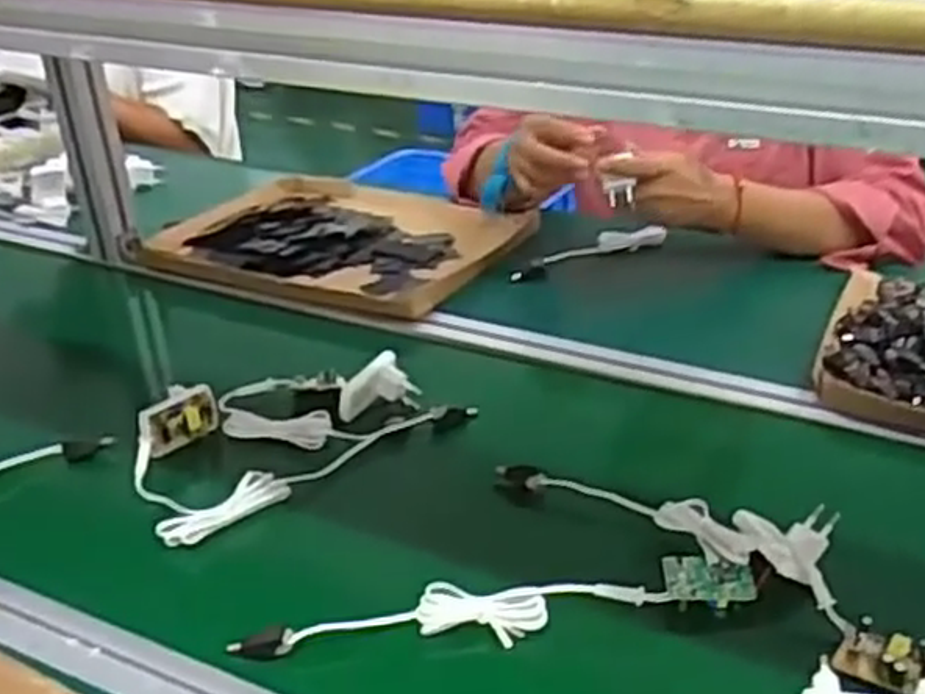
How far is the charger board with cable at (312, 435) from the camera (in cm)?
83.0
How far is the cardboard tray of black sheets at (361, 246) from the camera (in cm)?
119.4
